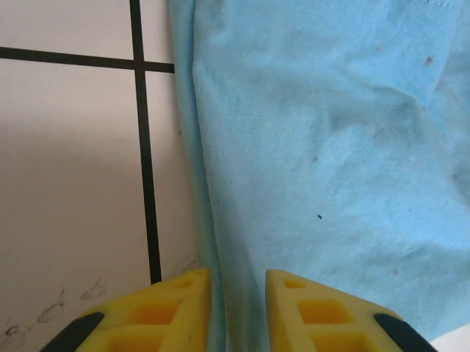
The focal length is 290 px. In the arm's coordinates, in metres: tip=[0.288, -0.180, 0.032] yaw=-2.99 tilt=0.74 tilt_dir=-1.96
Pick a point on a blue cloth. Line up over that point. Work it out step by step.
Blue cloth: at (325, 108)
Spot straight below the gripper: (219, 275)
Error right in the picture ≈ 0.055 m
Error up in the picture ≈ 0.075 m
Picture right, in the arm's axes = (cos(yaw), sin(yaw)) = (cos(-2.99), sin(-2.99)) = (-0.989, -0.151)
Picture up, in the arm's axes = (-sin(yaw), cos(yaw)) = (0.151, -0.989)
Move = error right × picture right + error up × picture up = 0.055 × (-0.989, -0.151) + 0.075 × (0.151, -0.989) = (-0.043, -0.082) m
Goal = tip + move = (0.288, -0.180) + (-0.043, -0.082) = (0.245, -0.262) m
Distance to move = √((-0.043)² + (-0.082)²) = 0.093 m
Lined up before the move (within 0.02 m)? 0.093 ≥ 0.02, so no
